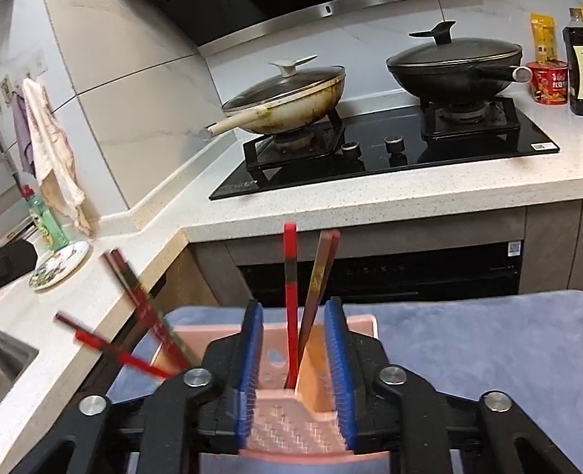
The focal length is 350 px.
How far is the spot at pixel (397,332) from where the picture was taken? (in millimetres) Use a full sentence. The distance from the camera to the spot at pixel (397,332) is 401 mm.
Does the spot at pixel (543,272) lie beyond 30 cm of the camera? Yes
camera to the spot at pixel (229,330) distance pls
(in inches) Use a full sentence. The camera is separated from the spot at pixel (229,330) by 11.4 in.
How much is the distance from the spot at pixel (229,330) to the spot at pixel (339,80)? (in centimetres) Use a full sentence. The Euclidean distance from the spot at pixel (229,330) to the spot at pixel (339,80) measures 65.1 cm.
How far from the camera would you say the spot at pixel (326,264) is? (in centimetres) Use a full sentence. Along the camera's viewing axis, the spot at pixel (326,264) is 22.0 cm out.
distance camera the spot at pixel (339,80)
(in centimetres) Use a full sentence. The spot at pixel (339,80) appears at a camera distance of 74.0 cm.
